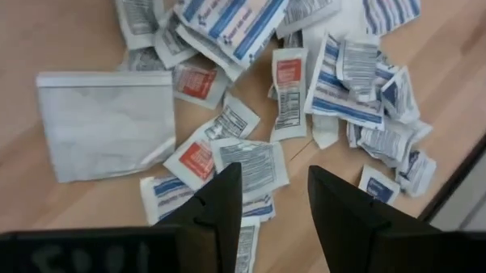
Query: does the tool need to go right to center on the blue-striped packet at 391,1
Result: Yes.
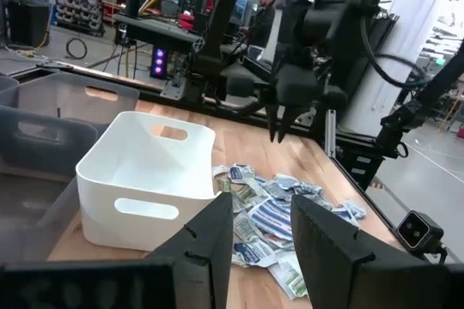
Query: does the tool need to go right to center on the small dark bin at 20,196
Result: No.
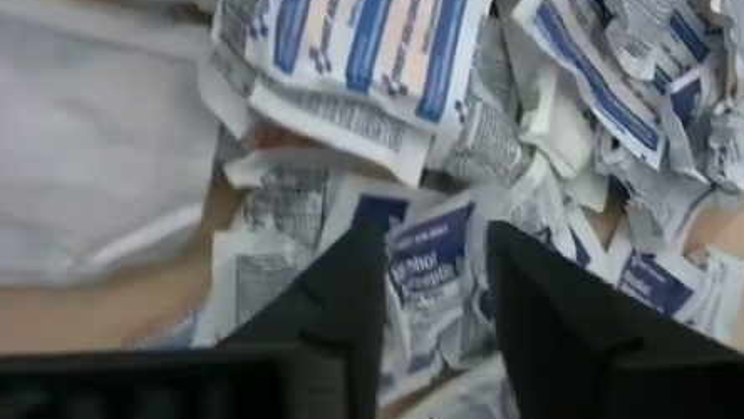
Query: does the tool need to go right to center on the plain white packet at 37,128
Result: No.
